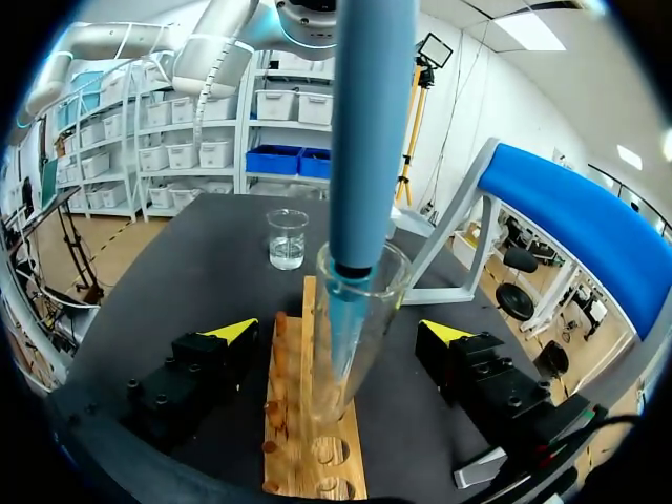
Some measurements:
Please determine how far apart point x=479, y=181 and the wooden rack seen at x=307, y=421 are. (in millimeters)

approximately 295 mm

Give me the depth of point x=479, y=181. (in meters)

approximately 0.226 m

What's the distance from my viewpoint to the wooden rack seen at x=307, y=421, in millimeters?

approximately 105 mm

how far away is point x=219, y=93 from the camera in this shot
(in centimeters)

approximately 19.9 cm

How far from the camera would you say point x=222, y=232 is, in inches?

approximately 16.4 in

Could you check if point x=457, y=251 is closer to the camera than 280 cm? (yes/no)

yes

